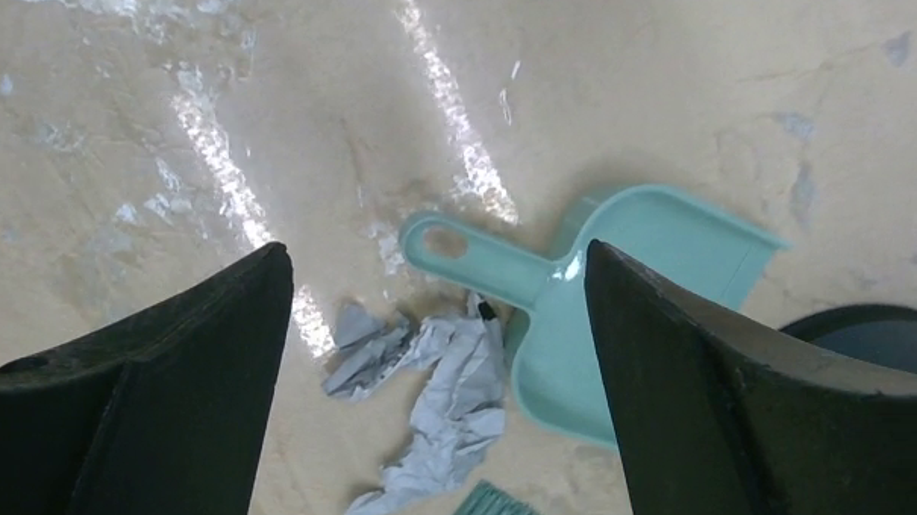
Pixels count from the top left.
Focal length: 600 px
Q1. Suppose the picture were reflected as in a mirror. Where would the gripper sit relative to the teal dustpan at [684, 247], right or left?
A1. right

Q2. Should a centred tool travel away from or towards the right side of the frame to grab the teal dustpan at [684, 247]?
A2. towards

